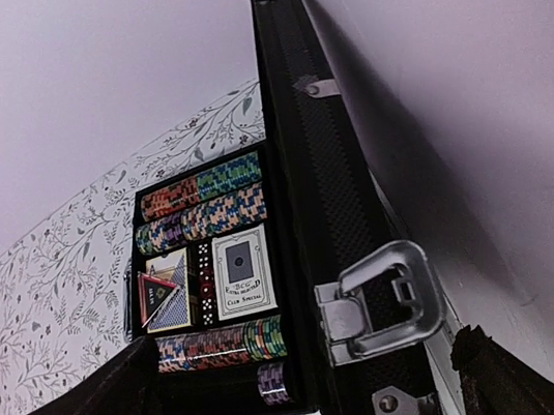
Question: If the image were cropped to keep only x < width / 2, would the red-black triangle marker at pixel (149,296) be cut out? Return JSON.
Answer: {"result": "no"}

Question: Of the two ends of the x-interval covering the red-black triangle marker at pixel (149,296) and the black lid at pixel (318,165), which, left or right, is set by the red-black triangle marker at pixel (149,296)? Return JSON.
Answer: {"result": "left"}

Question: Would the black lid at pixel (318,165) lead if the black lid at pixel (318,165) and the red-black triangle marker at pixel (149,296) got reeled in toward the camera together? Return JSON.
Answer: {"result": "yes"}

